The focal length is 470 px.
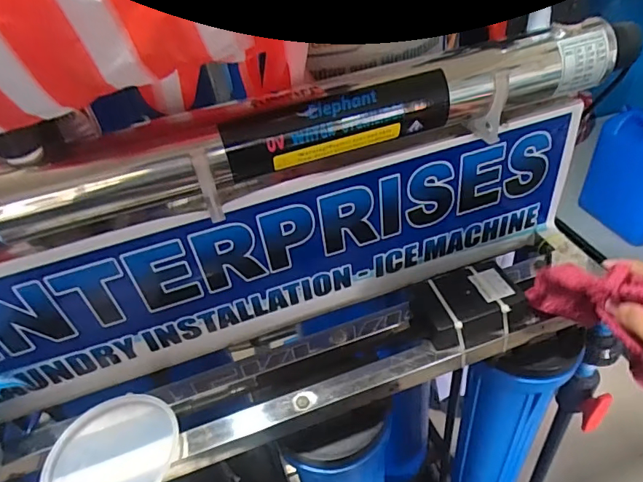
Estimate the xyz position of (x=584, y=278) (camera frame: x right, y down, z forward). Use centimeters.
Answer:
(23.0, 3.3, 40.5)

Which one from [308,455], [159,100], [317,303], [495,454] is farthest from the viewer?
[495,454]

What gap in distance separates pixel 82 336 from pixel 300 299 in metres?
0.209

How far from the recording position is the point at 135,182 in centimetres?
41.1

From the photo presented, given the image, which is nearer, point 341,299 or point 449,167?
point 449,167

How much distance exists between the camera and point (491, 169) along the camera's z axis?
478 mm

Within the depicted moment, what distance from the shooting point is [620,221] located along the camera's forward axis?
1.716 metres

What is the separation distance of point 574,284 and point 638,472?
1211 mm

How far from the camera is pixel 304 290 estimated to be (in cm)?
49.9

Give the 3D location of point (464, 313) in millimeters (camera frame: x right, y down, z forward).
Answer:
(136, 69, 441)

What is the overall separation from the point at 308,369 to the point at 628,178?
1613mm

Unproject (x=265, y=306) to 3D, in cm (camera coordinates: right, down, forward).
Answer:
(-5.8, 6.9, 49.4)

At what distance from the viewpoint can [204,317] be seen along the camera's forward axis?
477 millimetres

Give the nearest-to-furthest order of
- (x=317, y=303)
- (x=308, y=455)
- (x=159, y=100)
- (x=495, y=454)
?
(x=159, y=100), (x=308, y=455), (x=317, y=303), (x=495, y=454)

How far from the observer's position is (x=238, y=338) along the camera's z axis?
50.9 centimetres

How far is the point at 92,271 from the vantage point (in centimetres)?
40.8

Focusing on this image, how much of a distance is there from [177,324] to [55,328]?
104 millimetres

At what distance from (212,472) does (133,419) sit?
0.236 meters

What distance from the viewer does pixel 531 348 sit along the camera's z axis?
1.638 ft

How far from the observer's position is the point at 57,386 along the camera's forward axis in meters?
0.466

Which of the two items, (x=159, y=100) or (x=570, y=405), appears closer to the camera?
(x=159, y=100)

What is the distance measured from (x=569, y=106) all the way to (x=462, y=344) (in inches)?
10.12
